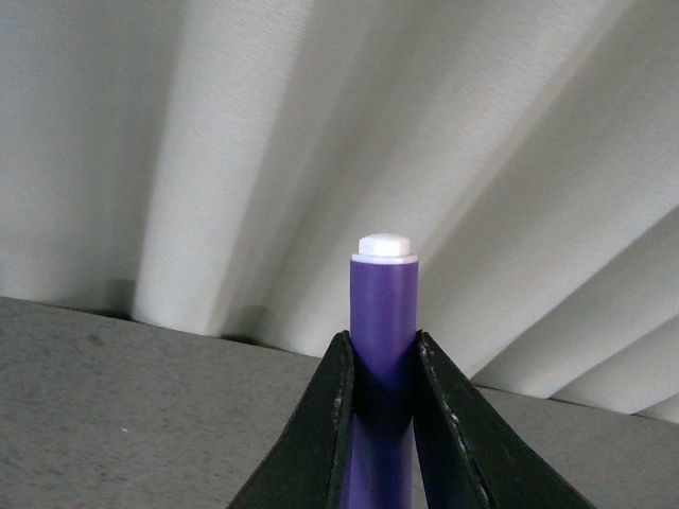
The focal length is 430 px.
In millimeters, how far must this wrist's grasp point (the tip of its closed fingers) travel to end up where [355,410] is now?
16

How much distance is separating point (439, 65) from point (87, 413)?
359 mm

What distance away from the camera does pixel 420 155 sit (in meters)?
0.301

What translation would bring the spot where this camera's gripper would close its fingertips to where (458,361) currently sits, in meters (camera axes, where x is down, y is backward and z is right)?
(0.091, -0.371, 0.125)

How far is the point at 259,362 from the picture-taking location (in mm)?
420

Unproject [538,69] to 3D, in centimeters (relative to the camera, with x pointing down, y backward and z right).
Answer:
(-11.1, -24.3, 11.6)

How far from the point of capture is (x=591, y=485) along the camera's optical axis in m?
0.485

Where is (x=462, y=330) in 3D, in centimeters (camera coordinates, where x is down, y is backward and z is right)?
(7.5, -45.3, 13.2)

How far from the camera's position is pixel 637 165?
0.316 m

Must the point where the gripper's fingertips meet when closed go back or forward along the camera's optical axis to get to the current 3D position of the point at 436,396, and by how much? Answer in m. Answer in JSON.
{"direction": "back", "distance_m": 0.025}

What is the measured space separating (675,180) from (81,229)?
1.515 feet

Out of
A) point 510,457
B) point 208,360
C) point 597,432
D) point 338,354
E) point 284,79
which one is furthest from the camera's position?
point 597,432

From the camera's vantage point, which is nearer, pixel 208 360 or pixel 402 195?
pixel 402 195

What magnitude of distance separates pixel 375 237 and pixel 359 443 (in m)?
0.045

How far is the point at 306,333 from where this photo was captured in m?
0.441

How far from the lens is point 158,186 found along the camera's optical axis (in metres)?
0.317

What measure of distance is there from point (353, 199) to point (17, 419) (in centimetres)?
29.8

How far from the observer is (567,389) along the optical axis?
22.77 inches

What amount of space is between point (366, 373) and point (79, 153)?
0.296 metres

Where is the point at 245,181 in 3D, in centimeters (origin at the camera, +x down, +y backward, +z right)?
(-5.4, -29.0, -6.4)

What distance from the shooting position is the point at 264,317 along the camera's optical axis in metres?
0.465

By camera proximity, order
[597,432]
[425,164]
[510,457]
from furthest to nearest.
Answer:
[597,432] > [425,164] > [510,457]

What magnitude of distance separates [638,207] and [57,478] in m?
0.469

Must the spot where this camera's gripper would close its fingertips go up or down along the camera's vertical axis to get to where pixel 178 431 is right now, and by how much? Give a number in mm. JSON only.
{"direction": "down", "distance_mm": 117}

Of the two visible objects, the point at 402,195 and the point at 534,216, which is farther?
the point at 534,216

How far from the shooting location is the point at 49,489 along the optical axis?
282 mm

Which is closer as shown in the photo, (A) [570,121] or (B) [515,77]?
(B) [515,77]
